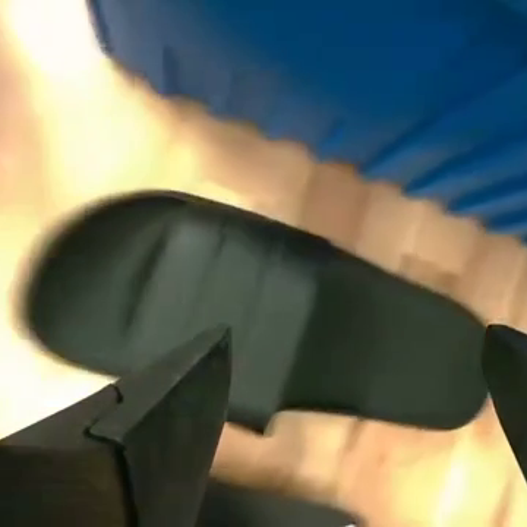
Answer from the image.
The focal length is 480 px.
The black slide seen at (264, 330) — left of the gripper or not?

yep

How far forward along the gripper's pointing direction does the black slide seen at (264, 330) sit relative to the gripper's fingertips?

96 mm

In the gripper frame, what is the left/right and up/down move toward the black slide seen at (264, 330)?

left 38 mm; down 45 mm

